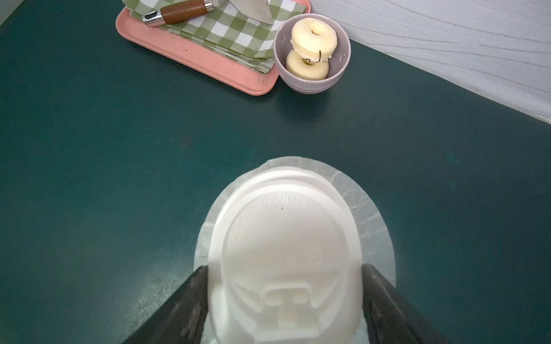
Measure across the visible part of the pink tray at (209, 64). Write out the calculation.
True size ≈ 32.2 cm
Edge pixels: (115, 22), (274, 85)
Apparent size = sqrt((274 - 115)^2 + (85 - 22)^2) = 171 px
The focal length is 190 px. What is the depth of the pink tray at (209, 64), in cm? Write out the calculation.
Distance from the camera = focal length * true size / apparent size = 190 * 32.2 / 171 = 35.8 cm
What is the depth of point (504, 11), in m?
0.268
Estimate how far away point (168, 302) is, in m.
0.073
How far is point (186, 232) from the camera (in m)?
0.287
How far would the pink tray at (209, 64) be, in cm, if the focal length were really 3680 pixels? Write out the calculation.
Distance from the camera = focal length * true size / apparent size = 3680 * 32.2 / 171 = 693.0 cm
